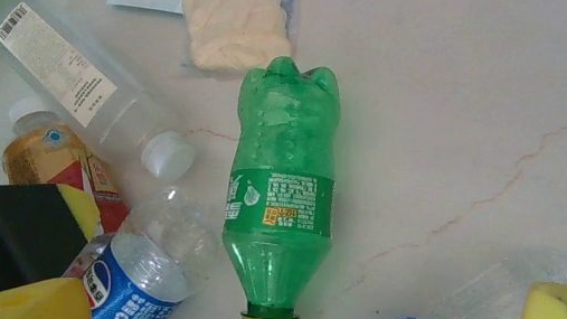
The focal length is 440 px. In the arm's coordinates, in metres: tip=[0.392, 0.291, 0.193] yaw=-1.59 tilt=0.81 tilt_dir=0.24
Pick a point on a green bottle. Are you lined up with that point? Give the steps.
Green bottle: at (281, 190)
Going straight down, the gripper lands at: (382, 292)
Gap right in the picture ≈ -0.043 m
Gap up in the picture ≈ 0.049 m
Picture right, in the arm's axes = (cos(yaw), sin(yaw)) = (cos(-1.59), sin(-1.59)) = (-0.019, -1.000)
Picture up, in the arm's axes = (-sin(yaw), cos(yaw)) = (1.000, -0.019)
Move = gap right · picture right + gap up · picture up = -0.043 · (-0.019, -1.000) + 0.049 · (1.000, -0.019) = (0.050, 0.042) m
Goal = tip + move = (0.392, 0.291) + (0.050, 0.042) = (0.442, 0.333) m
Distance to move = √(0.050² + 0.042²) = 0.065 m
Lined up (within 0.02 m)? 0.065 ≥ 0.02, so no
